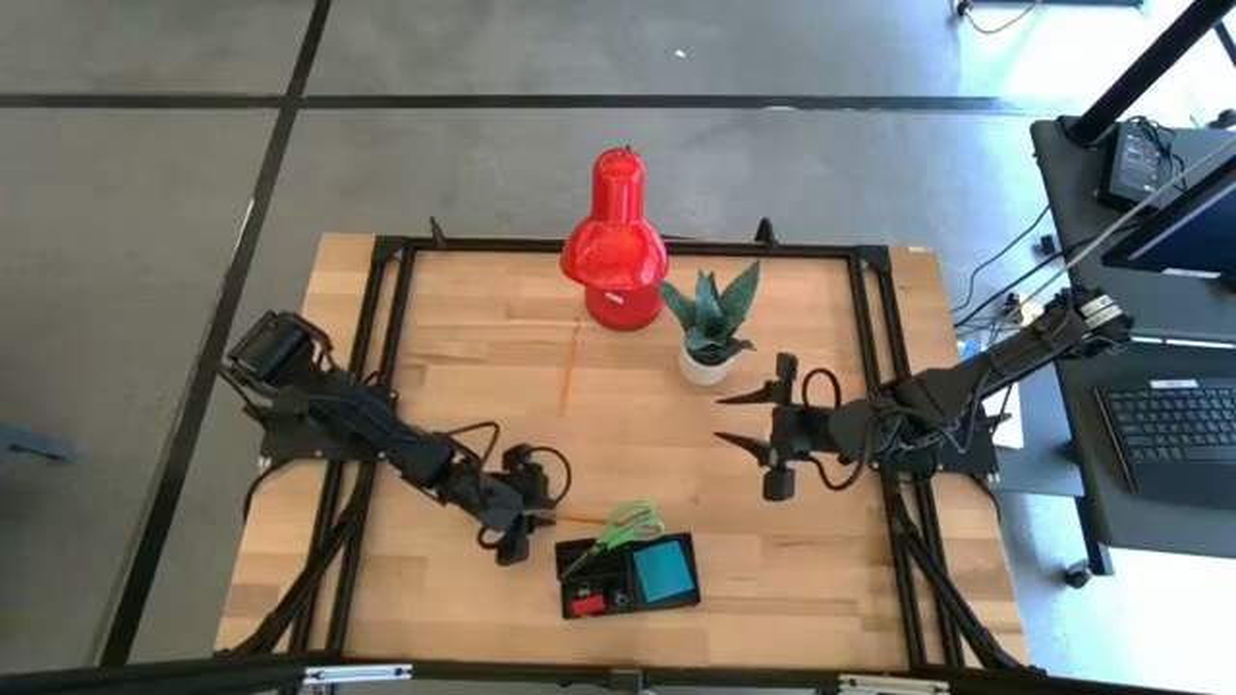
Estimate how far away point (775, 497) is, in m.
0.750
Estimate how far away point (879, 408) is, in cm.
65.5
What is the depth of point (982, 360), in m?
0.709
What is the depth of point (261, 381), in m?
0.676
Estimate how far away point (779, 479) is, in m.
0.750
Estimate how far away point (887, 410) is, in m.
0.652
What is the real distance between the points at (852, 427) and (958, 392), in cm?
15.0
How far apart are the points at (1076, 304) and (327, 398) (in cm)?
88.9
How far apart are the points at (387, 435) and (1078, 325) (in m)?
0.816
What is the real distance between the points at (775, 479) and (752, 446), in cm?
5.1
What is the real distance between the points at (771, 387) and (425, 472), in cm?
46.3
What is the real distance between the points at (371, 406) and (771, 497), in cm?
49.3
